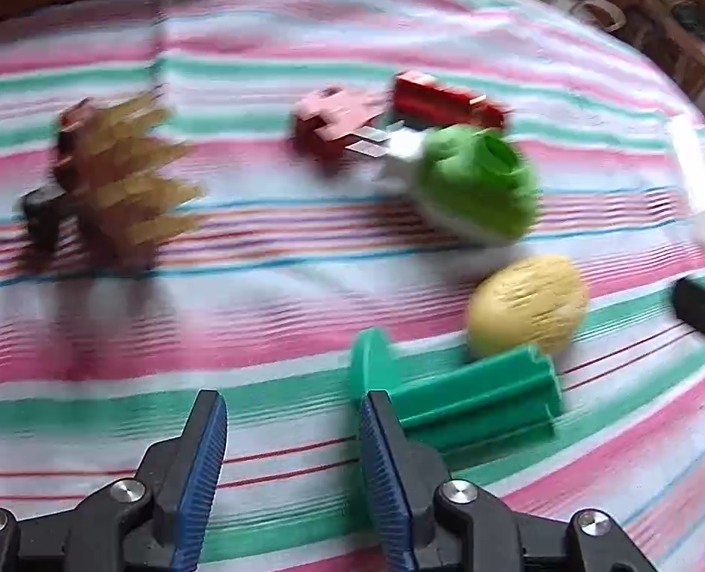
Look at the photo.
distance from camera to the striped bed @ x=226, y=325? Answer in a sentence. The striped bed @ x=226, y=325 sits about 0.16 m away.
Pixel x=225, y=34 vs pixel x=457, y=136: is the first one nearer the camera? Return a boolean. false
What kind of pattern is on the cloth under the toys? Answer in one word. Stripes
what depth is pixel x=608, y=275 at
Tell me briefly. Somewhere near 0.24 m.
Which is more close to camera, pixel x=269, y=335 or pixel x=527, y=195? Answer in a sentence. It's pixel x=269, y=335.
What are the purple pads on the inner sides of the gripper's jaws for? The pads on the jaws are blue, not purple, and they appear to be for gripping things.
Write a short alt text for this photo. A black gripper reaches over a striped cloth scattered with small colourful toys.
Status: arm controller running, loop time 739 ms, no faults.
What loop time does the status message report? 739 ms
